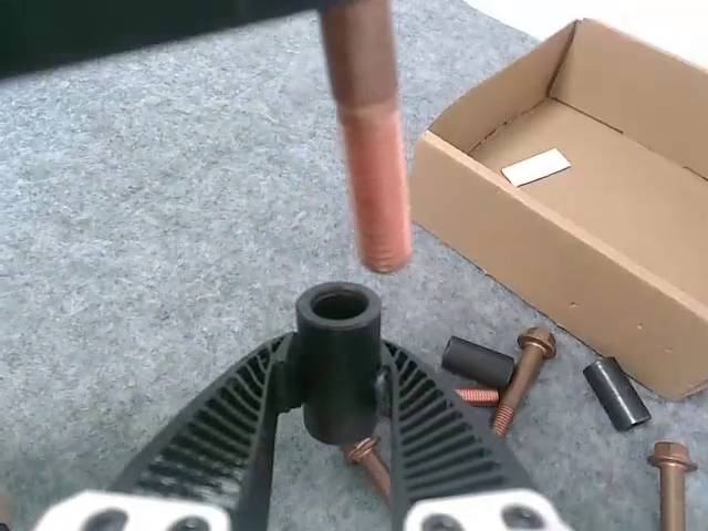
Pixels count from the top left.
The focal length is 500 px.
How far from the camera would you say the black sleeve near (336, 356) is? (Unit: inches) Format: JSON -> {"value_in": 4.6}
How wide does the hand have to open to take the black sleeve near (336, 356)? (Unit: inches) Format: JSON -> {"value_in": 0.9}
How big is the black sleeve near (336, 356) along its longest side? (Unit: inches) Format: JSON -> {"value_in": 1.7}
